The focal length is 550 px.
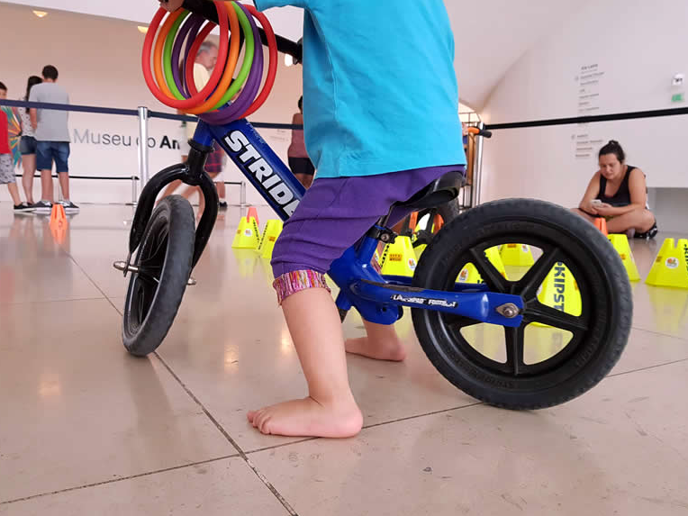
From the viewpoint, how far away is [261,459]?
0.91 meters

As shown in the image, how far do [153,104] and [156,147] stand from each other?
0.74 m

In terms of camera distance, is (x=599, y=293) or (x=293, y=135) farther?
(x=293, y=135)

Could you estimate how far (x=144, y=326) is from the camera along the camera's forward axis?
1.30 metres

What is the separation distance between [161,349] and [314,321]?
0.62m

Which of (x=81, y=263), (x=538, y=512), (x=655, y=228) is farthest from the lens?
(x=655, y=228)

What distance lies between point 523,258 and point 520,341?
2.06 meters

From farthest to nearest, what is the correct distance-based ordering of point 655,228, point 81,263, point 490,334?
1. point 655,228
2. point 81,263
3. point 490,334

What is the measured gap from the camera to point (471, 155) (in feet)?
28.6

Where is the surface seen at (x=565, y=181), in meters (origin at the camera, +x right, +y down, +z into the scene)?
(3.23, -1.12, 8.05)

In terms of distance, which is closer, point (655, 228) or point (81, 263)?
point (81, 263)

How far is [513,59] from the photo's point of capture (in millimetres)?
8770

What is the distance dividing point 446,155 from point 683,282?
218cm

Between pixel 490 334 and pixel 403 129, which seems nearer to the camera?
pixel 403 129

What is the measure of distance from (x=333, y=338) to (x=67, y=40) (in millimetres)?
9519

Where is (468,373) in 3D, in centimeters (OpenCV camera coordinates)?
(27, 25, 119)

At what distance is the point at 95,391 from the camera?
45.9 inches

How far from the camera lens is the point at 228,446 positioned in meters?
0.95

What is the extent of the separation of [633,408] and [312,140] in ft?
2.87

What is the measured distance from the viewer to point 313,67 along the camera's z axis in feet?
3.55

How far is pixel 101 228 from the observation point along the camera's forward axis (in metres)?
4.61

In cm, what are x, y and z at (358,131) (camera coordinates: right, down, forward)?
(3, -24, 103)

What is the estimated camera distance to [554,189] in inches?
325
